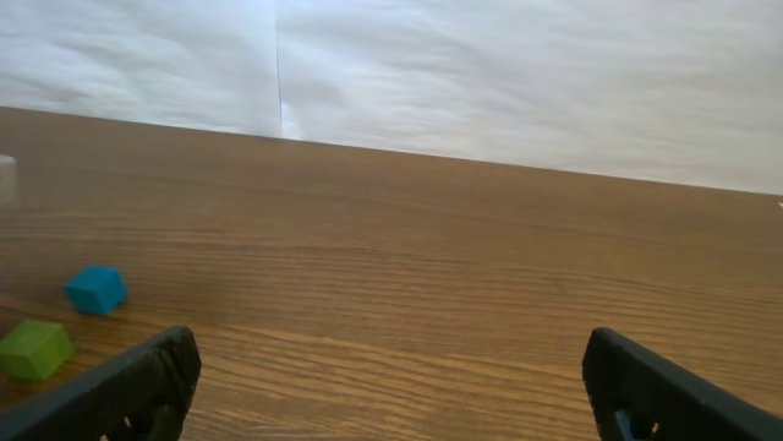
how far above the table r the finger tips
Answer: 169 mm
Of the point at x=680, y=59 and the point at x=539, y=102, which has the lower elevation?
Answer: the point at x=539, y=102
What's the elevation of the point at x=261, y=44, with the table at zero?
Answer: 141 mm
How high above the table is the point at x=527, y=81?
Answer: 130 mm
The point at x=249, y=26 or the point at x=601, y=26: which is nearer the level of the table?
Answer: the point at x=249, y=26
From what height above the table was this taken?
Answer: 248 mm
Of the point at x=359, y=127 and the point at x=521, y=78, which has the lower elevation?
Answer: the point at x=359, y=127
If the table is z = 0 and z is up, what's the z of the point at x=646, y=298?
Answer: 0 mm
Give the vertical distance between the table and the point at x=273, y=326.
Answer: 0 mm
